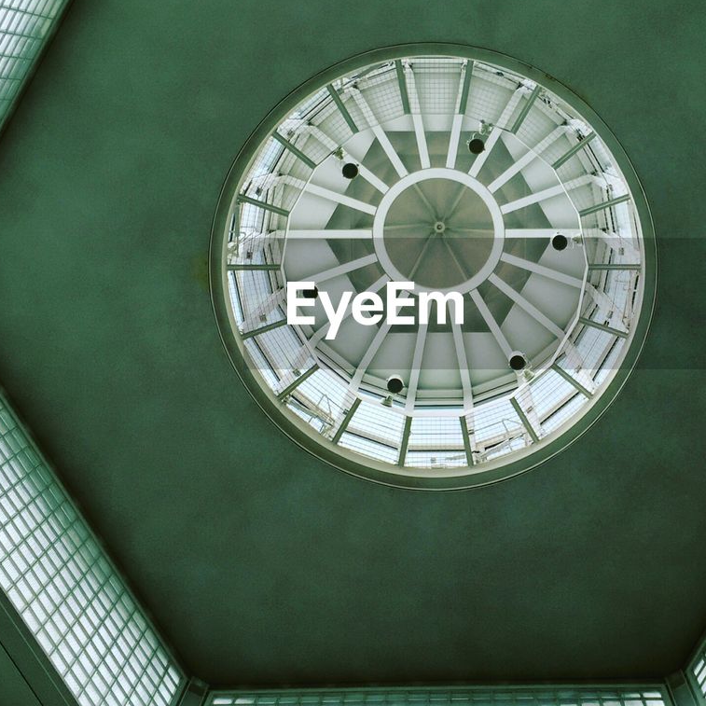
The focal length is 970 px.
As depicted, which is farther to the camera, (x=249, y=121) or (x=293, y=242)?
(x=293, y=242)

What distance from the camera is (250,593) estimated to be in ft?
58.0

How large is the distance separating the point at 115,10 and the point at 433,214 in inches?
276

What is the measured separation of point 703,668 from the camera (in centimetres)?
1669

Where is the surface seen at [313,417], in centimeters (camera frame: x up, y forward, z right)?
(-118, 1823, -71)

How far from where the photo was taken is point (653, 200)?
15501 mm

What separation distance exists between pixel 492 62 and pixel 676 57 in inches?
113

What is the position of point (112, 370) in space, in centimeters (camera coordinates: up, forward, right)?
(-28, 1674, -403)

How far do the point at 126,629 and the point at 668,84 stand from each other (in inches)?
498

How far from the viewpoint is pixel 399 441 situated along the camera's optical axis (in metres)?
18.9

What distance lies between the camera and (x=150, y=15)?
586 inches

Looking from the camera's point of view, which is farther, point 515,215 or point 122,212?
point 515,215

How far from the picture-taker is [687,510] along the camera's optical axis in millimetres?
16741

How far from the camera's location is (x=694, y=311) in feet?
52.0

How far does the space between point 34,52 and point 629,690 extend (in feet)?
47.6

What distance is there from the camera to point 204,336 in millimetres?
16730

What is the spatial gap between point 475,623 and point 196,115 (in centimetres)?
998

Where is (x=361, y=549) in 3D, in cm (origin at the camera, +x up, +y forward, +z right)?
(-346, 1741, 17)

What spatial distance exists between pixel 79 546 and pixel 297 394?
4.52 meters

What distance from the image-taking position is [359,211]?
1923cm
